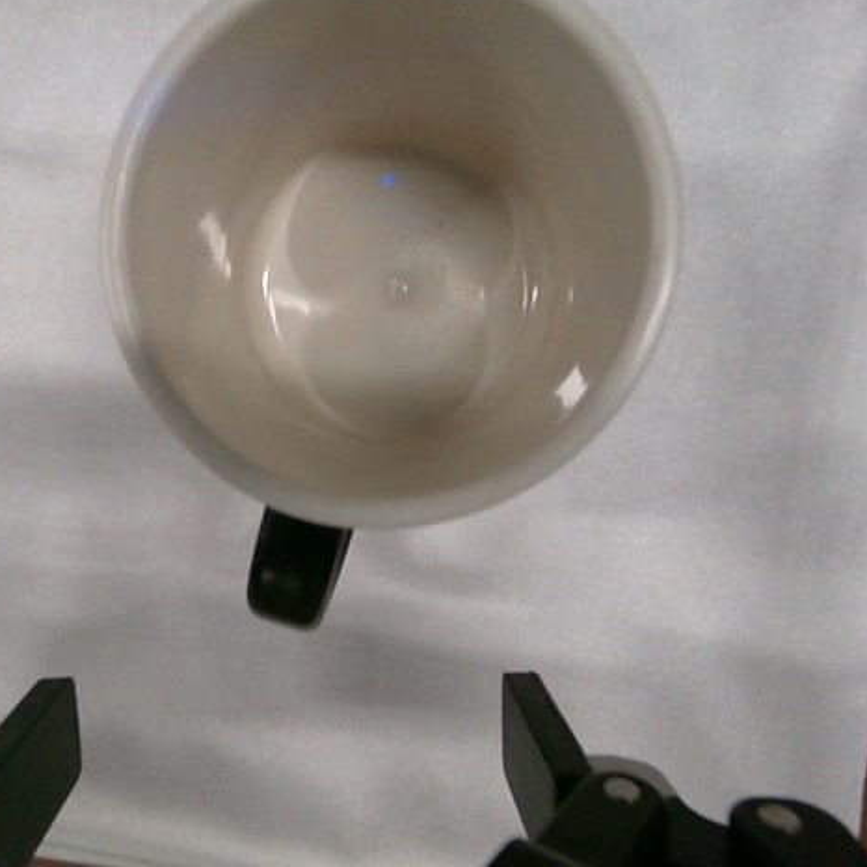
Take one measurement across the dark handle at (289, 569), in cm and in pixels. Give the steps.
Physical span ~ 1.9 cm
Endpoints: (253, 559), (336, 582)
Span in pixels = sqrt((336 - 253)**2 + (582 - 559)**2) = 86 px
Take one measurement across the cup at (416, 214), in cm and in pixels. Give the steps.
Physical span ~ 13.0 cm
Endpoints: (143, 389), (637, 73)
Span in pixels = sqrt((637 - 143)**2 + (389 - 73)**2) = 586 px
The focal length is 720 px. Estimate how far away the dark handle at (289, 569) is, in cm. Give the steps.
Depth = focal length * physical span / span in pixels = 720 * 1.9 / 86 = 15.9 cm
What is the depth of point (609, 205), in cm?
16.6
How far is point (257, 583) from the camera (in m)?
0.16
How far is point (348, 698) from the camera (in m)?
0.20
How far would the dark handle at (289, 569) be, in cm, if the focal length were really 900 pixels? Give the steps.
Depth = focal length * physical span / span in pixels = 900 * 1.9 / 86 = 19.9 cm
